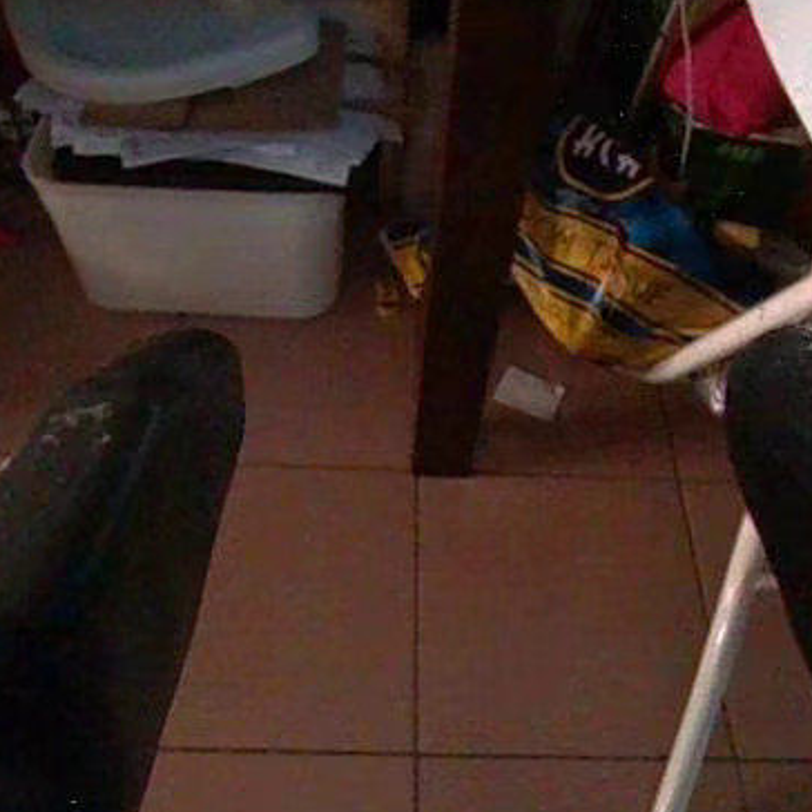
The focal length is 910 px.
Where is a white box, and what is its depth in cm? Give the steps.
Pixel: (148, 248)
Edges: (46, 208), (337, 276)
Span in the image = sqrt((337 - 46)^2 + (276 - 208)^2) = 299 px
Physical span ≈ 30.4 cm
Distance from the camera = focal length * physical span / span in the image = 910 * 30.4 / 299 = 92.5 cm
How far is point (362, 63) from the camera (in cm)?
95.3
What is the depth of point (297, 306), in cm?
101.3
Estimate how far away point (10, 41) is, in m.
1.014
